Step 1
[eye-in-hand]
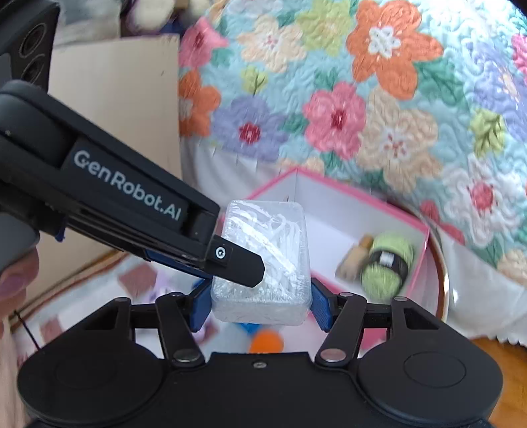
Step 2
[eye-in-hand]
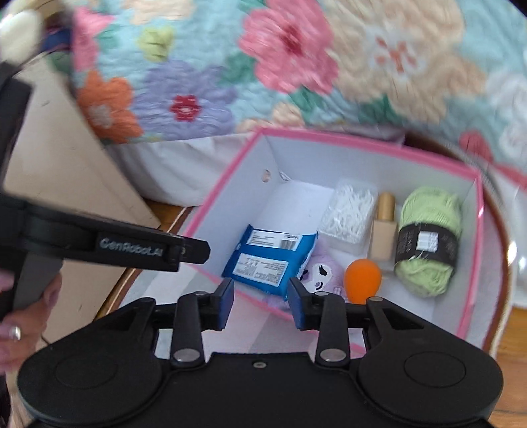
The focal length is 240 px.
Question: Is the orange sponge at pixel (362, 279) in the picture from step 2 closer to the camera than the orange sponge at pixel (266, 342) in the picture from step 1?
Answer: Yes

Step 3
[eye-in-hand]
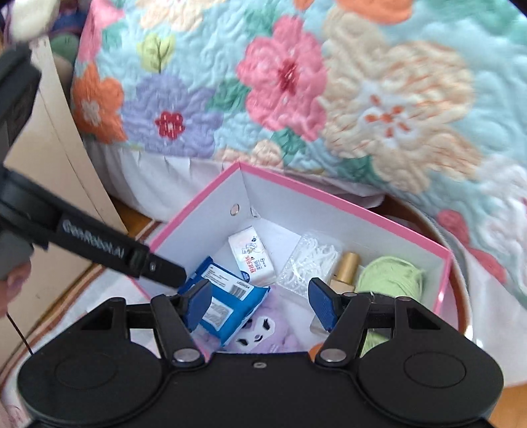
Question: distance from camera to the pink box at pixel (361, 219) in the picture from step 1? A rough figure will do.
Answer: Roughly 0.44 meters

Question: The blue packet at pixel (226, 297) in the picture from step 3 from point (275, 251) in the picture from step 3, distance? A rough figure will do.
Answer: Roughly 0.11 meters

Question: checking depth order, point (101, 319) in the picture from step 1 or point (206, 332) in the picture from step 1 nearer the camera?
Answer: Point (101, 319) in the picture from step 1

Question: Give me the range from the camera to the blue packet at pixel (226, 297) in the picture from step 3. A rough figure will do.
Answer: Roughly 0.27 meters

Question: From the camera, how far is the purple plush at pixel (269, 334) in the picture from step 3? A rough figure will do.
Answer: Roughly 0.24 meters

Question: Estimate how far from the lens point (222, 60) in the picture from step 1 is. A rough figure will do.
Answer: Roughly 0.43 meters

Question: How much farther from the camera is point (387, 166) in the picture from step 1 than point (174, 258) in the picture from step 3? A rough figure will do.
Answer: 0.08 meters

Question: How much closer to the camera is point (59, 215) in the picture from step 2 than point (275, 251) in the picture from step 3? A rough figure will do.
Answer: 0.28 meters

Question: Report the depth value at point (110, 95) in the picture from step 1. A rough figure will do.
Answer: Roughly 0.31 meters

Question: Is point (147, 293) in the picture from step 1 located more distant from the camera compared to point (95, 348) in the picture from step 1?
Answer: Yes

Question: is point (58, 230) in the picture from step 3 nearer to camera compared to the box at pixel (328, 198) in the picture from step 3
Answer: Yes

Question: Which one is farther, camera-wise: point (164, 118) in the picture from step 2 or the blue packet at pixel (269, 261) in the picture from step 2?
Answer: Point (164, 118) in the picture from step 2

